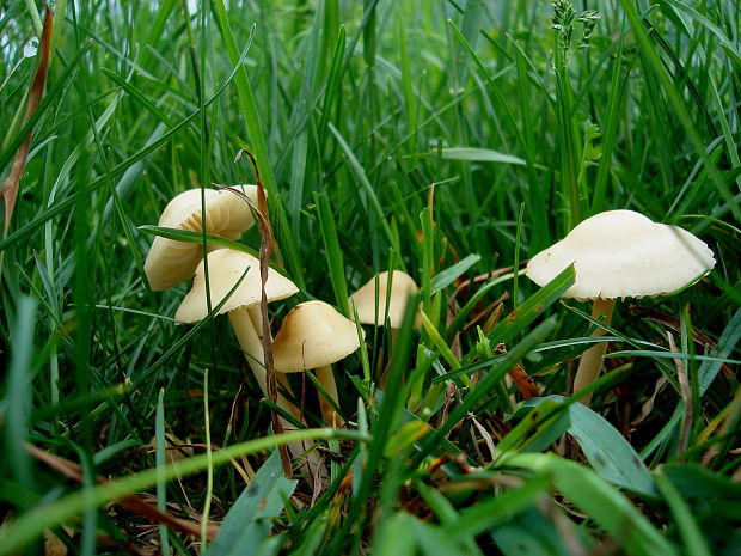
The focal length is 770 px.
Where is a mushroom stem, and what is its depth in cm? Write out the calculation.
Position in the image: (262, 378)
Edge pixels: (234, 310), (312, 476)
Apparent size = sqrt((312 - 234)**2 + (476 - 310)**2) = 183 px
True size ~ 4.5 cm
Distance = focal length * true size / apparent size = 770 * 4.5 / 183 = 18.9 cm
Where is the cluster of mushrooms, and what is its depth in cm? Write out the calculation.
Position in the image: (331, 334)
Edge pixels: (154, 286), (714, 262)
Apparent size = sqrt((714 - 154)**2 + (286 - 262)**2) = 561 px
True size ~ 12.9 cm
Distance = focal length * true size / apparent size = 770 * 12.9 / 561 = 17.7 cm
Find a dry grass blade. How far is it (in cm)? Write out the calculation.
Position in the image: (263, 301)
Edge pixels: (249, 151), (287, 476)
Apparent size = sqrt((287 - 249)**2 + (476 - 151)**2) = 327 px
True size ~ 6.7 cm
Distance = focal length * true size / apparent size = 770 * 6.7 / 327 = 15.8 cm
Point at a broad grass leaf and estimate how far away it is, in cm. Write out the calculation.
Position in the image: (604, 446)
Edge pixels: (547, 396), (655, 494)
Apparent size = sqrt((655 - 547)**2 + (494 - 396)**2) = 146 px
True size ~ 2.6 cm
Distance = focal length * true size / apparent size = 770 * 2.6 / 146 = 13.7 cm
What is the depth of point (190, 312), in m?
0.176
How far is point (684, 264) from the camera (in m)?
0.159
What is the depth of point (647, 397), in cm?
18.8
